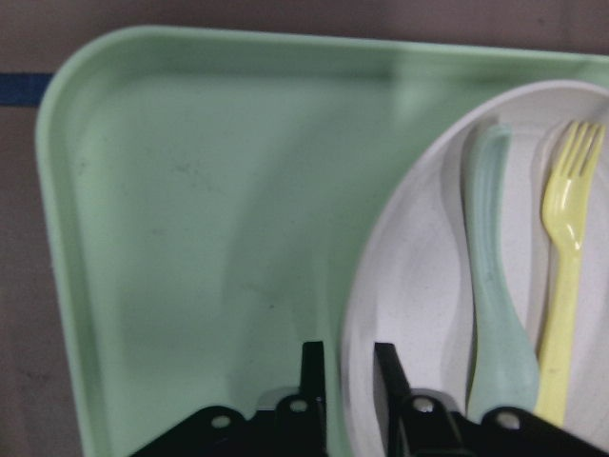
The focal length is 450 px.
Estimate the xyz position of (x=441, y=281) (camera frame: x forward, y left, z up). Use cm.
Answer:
(19.7, -5.7, -2.3)

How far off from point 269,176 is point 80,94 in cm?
6.8

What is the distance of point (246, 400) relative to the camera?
0.593 ft

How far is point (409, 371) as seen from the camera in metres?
0.197

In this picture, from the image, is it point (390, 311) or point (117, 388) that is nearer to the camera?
point (117, 388)

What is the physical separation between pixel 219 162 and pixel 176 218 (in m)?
0.025

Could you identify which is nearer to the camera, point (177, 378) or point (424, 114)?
point (177, 378)

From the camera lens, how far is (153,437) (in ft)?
0.549

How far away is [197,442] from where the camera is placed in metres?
0.097

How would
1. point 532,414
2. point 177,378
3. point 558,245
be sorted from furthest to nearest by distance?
point 558,245
point 177,378
point 532,414

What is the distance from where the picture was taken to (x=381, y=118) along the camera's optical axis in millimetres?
184

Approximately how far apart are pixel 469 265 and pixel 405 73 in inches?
3.45

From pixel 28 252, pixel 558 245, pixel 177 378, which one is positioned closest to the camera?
pixel 28 252

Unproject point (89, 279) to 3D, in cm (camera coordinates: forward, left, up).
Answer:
(15.1, 7.6, -1.7)

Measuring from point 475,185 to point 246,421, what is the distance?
0.442ft

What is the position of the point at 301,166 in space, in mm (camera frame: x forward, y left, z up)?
(175, 5, 24)

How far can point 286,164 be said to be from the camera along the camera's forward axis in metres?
0.172

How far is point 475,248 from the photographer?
0.194 metres

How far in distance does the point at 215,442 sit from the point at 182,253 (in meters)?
0.080

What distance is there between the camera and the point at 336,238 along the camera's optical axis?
18.5 cm

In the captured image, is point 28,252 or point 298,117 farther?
point 298,117

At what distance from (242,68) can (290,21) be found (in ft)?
0.085

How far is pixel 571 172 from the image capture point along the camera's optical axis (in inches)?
8.02
